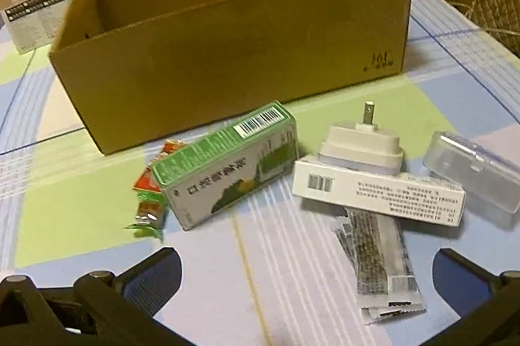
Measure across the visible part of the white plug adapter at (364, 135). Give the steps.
Actual size ≈ 5.3 cm
Edges: (329, 128), (399, 142)
Size in pixels = √((399 − 329)² + (142 − 128)²) = 71 px
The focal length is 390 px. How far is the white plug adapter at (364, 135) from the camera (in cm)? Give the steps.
Depth = focal length × actual size / size in pixels = 390 × 5.3 / 71 = 29.1 cm
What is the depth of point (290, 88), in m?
0.378
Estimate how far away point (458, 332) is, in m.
0.068
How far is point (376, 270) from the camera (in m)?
0.241
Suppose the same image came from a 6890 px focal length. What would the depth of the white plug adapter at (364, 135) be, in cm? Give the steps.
Depth = focal length × actual size / size in pixels = 6890 × 5.3 / 71 = 514.3 cm
